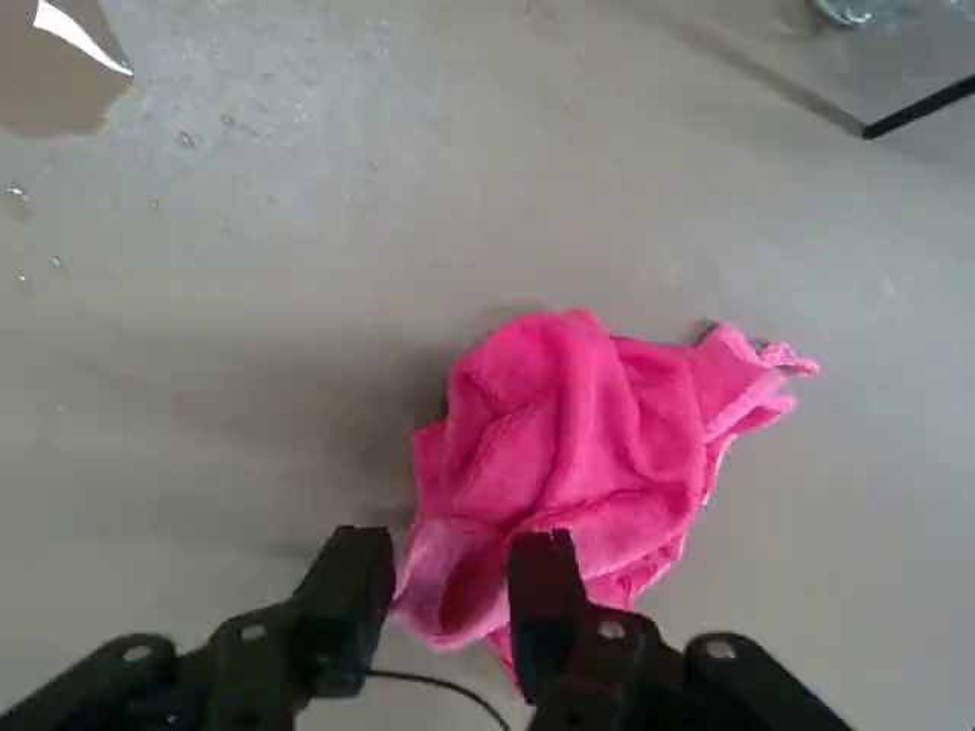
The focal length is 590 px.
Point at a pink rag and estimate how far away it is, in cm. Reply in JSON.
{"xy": [584, 430], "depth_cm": 17.4}
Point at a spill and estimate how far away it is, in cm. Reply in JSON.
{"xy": [15, 197], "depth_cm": 15.8}
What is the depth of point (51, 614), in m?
0.18
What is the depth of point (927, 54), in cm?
22.1
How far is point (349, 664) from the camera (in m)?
0.10
